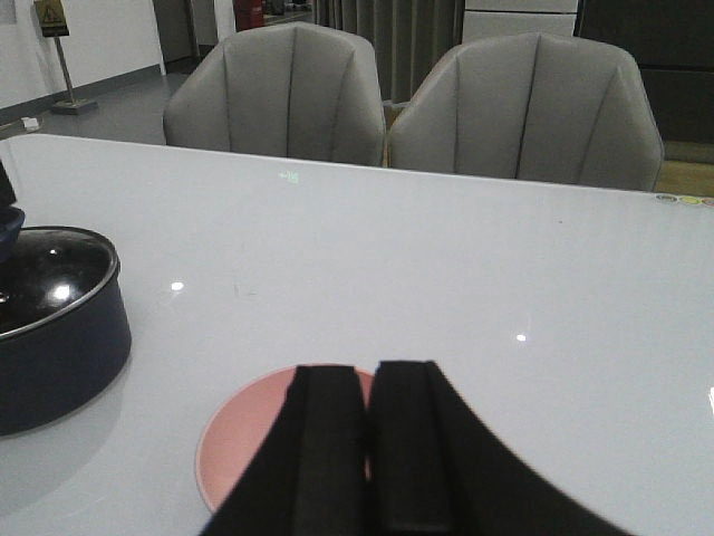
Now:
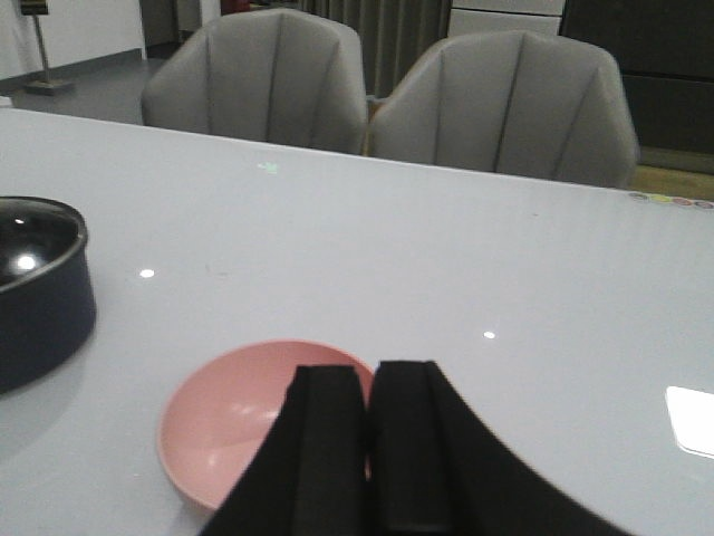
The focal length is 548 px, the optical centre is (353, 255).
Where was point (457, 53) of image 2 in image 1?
[473, 58]
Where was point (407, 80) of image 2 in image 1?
[424, 89]
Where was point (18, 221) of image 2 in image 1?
[52, 252]
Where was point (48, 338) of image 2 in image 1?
[85, 367]
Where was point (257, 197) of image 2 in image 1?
[280, 213]
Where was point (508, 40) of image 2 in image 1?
[523, 43]
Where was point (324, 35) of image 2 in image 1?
[338, 47]
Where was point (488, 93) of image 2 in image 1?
[506, 97]
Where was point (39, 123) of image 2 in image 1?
[66, 148]
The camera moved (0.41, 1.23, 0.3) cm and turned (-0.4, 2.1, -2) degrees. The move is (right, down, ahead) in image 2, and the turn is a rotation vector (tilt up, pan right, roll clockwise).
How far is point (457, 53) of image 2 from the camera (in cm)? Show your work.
In image 1: (473, 58)
Lens distortion: small
Without the rotation = (473, 58) rotated by (0.4, -2.1, 2) degrees = (459, 59)
Disparity in y = 59 − 53 = 6 px, too small to triangulate
Estimated depth ≈ 106.7 cm
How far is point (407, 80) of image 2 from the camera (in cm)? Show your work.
In image 1: (424, 89)
Lens distortion: small
Without the rotation = (424, 89) rotated by (0.4, -2.1, 2) degrees = (410, 88)
Disparity in y = 88 − 80 = 8 px, too small to triangulate
Estimated depth ≈ 106.8 cm
